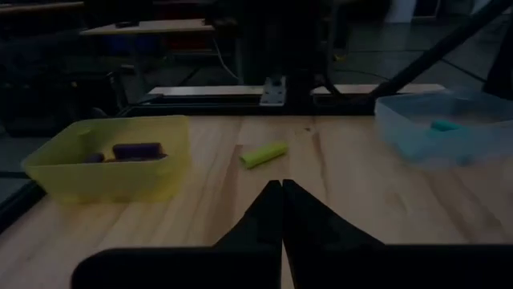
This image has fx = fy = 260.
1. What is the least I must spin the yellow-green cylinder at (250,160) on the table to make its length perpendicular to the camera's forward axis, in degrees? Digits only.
32
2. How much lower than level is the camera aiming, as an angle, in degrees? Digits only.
33
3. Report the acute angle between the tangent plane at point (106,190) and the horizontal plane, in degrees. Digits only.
85
